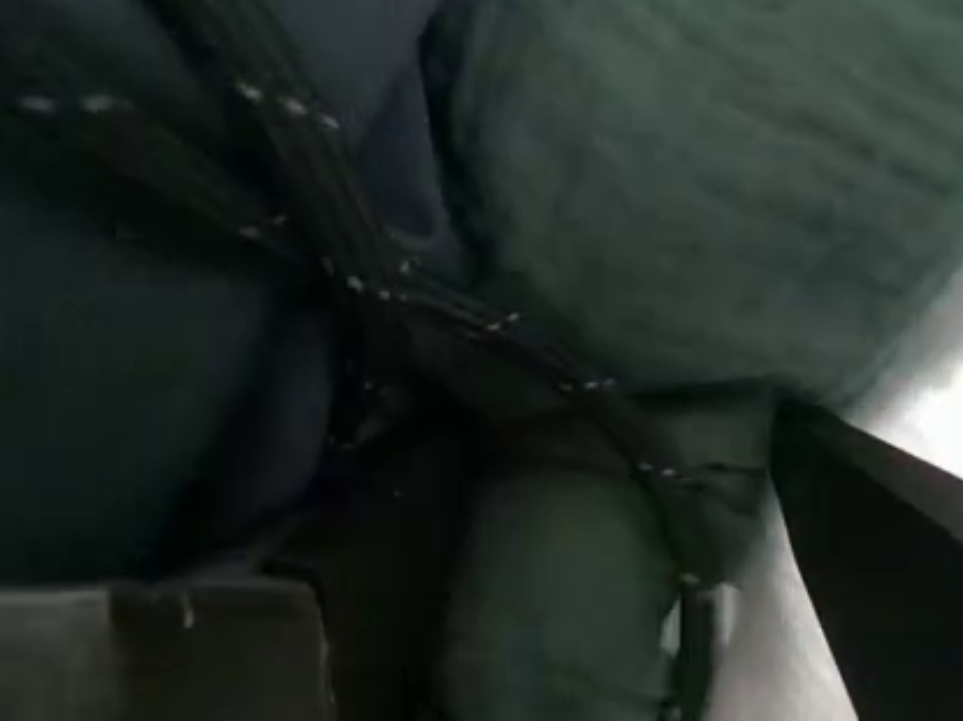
### Distance between end-effector fingertips and the dark garment at 61,372 (cm)? Just the number.
7

### How close are the fingertips to the green cloth at 778,70, distance-wise (cm)? Just the number.
5

